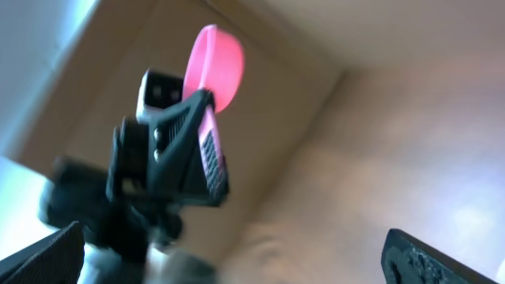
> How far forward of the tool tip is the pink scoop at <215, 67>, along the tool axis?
152 millimetres in the pointing direction.
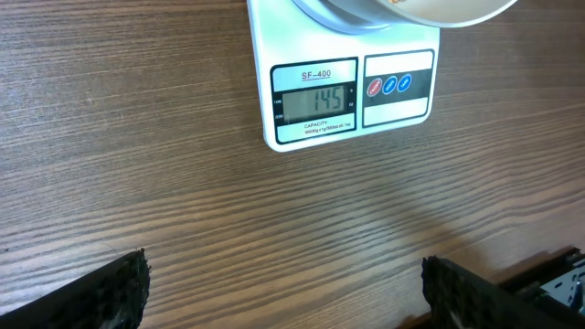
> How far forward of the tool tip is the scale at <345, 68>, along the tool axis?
152 millimetres in the pointing direction.
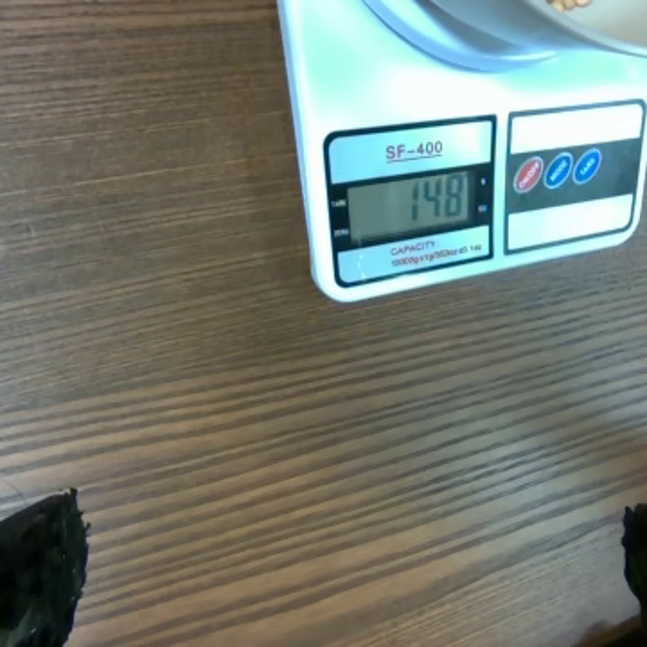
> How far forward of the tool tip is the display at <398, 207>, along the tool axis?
139 millimetres in the pointing direction.
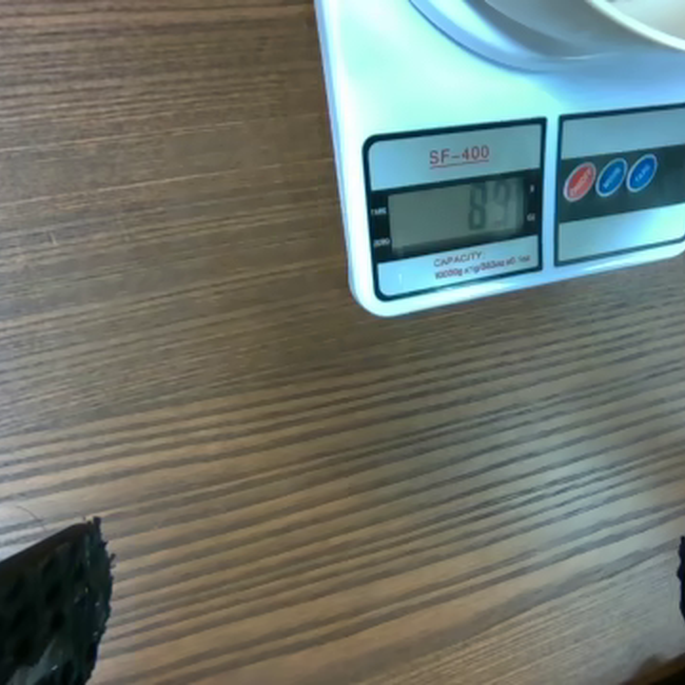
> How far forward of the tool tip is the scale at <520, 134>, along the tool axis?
152 millimetres in the pointing direction.
